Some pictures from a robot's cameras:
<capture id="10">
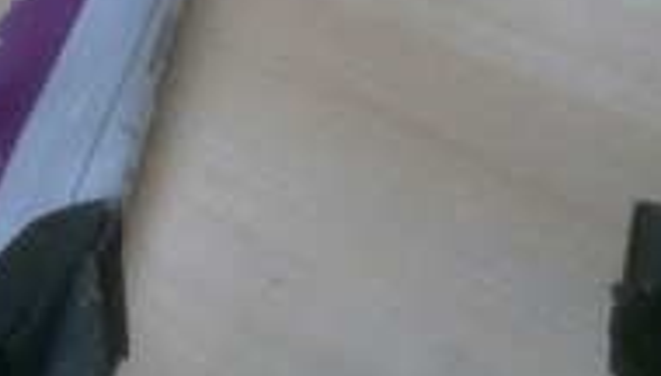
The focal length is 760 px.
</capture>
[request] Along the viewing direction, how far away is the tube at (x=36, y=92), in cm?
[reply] approximately 13.8 cm
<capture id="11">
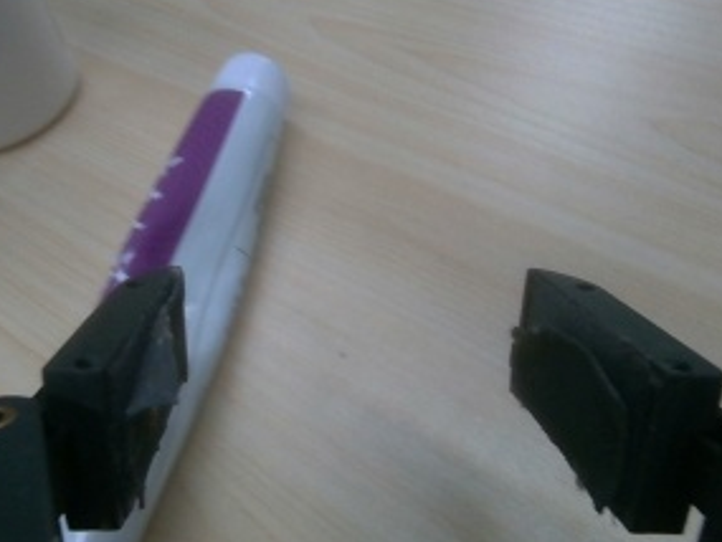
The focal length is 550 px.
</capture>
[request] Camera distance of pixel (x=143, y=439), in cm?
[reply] approximately 7.7 cm
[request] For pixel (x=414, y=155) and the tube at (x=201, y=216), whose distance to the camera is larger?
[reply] pixel (x=414, y=155)
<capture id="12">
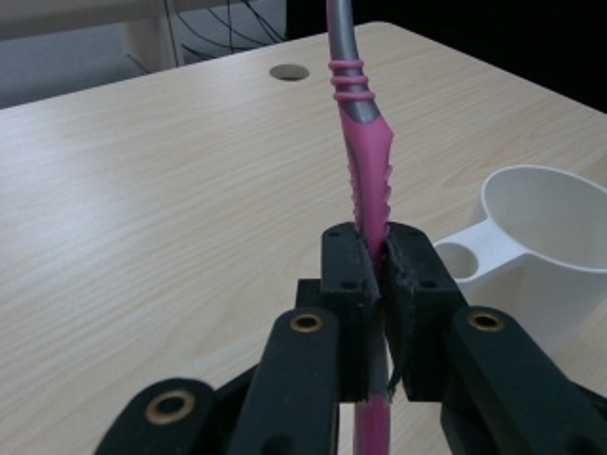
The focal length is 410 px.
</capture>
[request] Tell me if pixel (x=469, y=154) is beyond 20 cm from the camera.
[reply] yep
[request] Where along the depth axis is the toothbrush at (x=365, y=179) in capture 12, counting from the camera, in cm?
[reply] approximately 9.2 cm
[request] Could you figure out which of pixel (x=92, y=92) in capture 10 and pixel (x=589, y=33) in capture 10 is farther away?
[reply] pixel (x=589, y=33) in capture 10
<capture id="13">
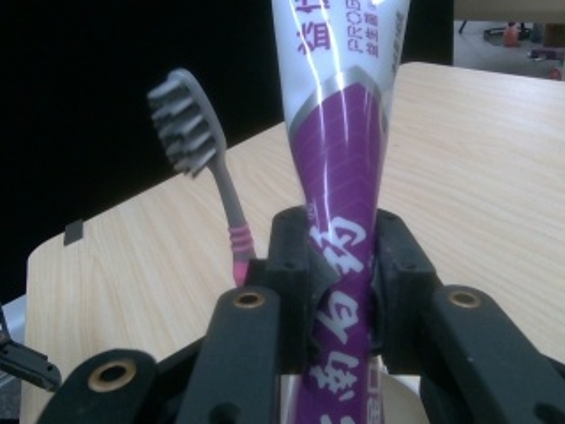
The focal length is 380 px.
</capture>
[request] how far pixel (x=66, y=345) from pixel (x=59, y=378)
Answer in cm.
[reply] approximately 7.4 cm
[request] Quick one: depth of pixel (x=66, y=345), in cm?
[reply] approximately 30.5 cm
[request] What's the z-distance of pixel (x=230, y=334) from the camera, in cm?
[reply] approximately 6.1 cm
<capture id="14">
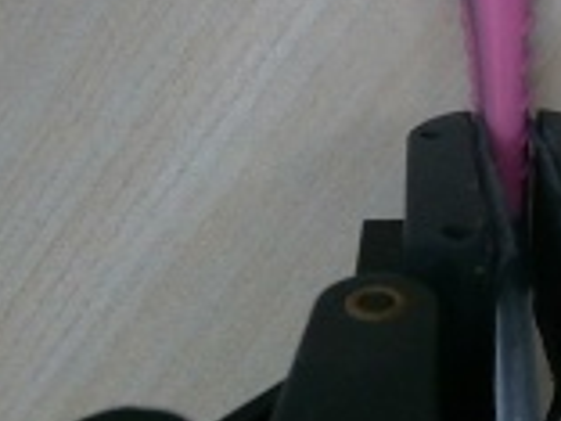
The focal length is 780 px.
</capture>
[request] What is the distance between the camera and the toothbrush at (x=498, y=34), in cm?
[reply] approximately 9.0 cm
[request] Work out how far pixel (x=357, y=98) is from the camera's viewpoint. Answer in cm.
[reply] approximately 11.2 cm
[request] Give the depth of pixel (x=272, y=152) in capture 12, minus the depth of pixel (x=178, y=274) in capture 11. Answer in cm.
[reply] 27.9 cm
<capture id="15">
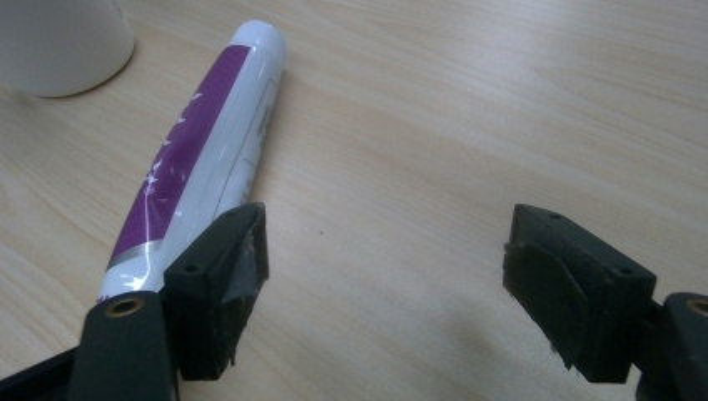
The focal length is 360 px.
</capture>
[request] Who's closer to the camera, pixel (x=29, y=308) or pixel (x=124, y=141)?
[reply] pixel (x=29, y=308)
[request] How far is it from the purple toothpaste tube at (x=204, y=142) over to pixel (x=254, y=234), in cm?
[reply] approximately 6.8 cm
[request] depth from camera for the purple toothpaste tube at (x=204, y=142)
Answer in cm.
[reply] approximately 13.9 cm
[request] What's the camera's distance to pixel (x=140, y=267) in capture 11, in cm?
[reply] approximately 13.9 cm
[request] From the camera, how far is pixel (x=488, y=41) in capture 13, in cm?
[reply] approximately 207.0 cm
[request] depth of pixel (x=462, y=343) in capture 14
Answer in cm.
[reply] approximately 7.5 cm
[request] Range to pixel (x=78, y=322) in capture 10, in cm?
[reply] approximately 8.0 cm
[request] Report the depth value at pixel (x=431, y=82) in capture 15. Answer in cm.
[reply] approximately 18.5 cm
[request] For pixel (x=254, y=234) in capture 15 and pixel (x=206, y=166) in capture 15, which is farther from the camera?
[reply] pixel (x=206, y=166) in capture 15
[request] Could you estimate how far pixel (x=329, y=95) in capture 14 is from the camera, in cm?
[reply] approximately 11.3 cm
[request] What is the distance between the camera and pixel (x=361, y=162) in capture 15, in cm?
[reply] approximately 16.2 cm
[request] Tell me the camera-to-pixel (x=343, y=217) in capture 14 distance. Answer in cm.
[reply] approximately 11.4 cm
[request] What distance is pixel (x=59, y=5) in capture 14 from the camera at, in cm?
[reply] approximately 12.2 cm
